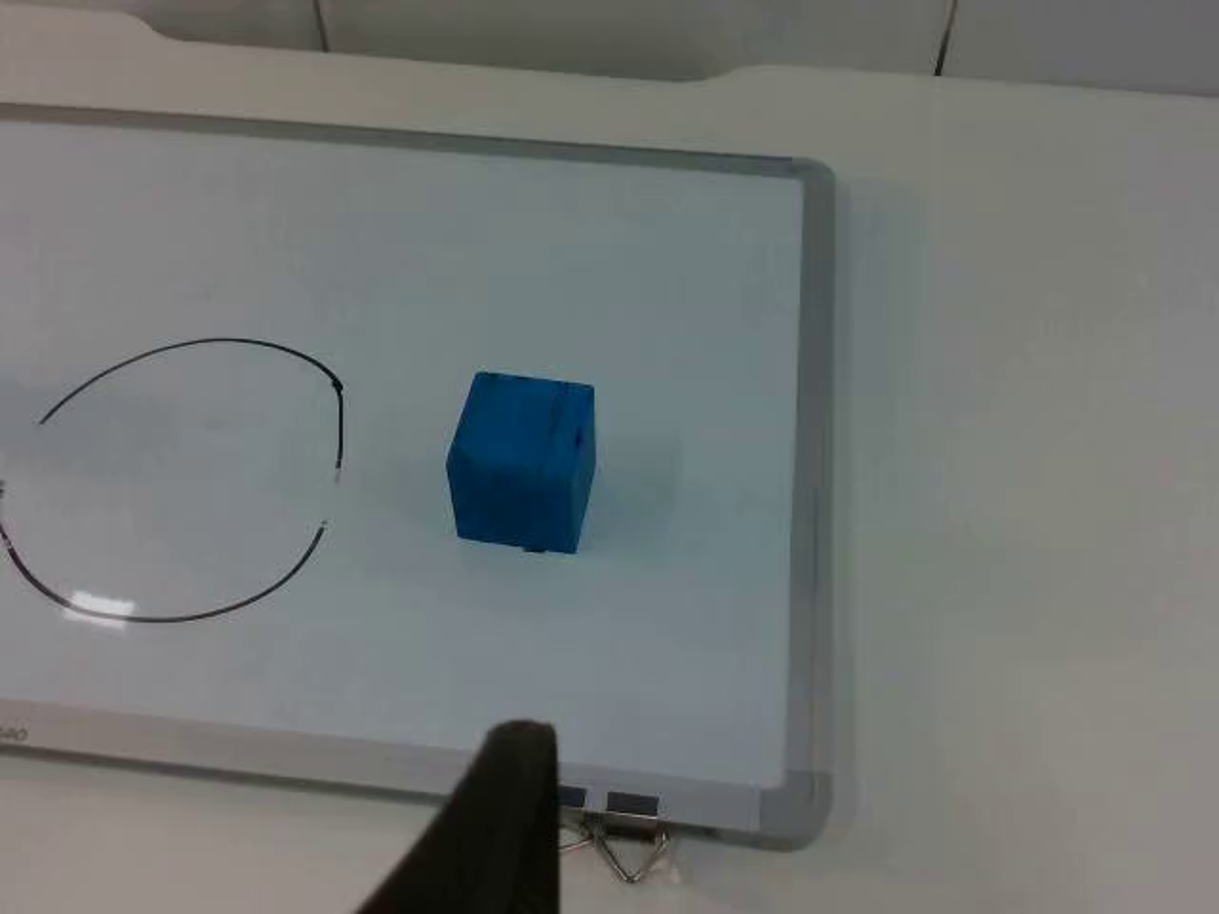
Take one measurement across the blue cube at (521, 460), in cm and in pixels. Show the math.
Physical span ≈ 6.7 cm
Endpoints: (506, 544), (536, 379)
Apparent span = √((536 - 506)² + (544 - 379)²) = 168 px
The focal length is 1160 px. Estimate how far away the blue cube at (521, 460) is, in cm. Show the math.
Depth = focal length · physical span / apparent span = 1160 · 6.7 / 168 = 46.3 cm
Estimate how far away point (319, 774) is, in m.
0.41
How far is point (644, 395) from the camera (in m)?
0.52
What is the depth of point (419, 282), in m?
0.58
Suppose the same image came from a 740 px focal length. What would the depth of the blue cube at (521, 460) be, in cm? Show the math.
Depth = focal length · physical span / apparent span = 740 · 6.7 / 168 = 29.5 cm
